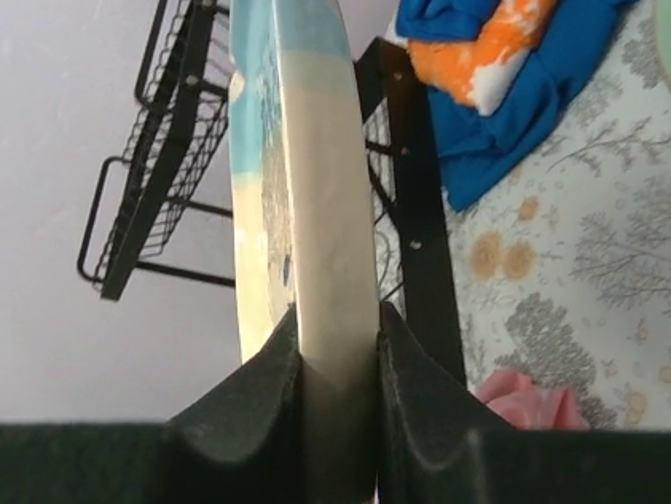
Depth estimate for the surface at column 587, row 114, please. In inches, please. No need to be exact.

16

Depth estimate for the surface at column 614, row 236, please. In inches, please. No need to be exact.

15

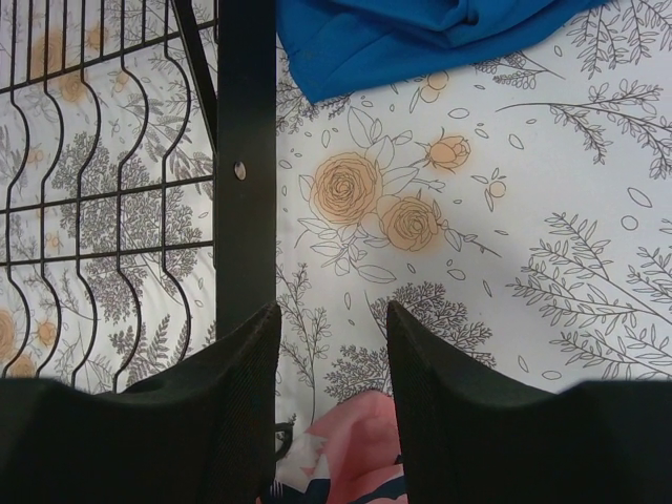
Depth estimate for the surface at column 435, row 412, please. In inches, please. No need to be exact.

3

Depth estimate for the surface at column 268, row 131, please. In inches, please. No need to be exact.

9

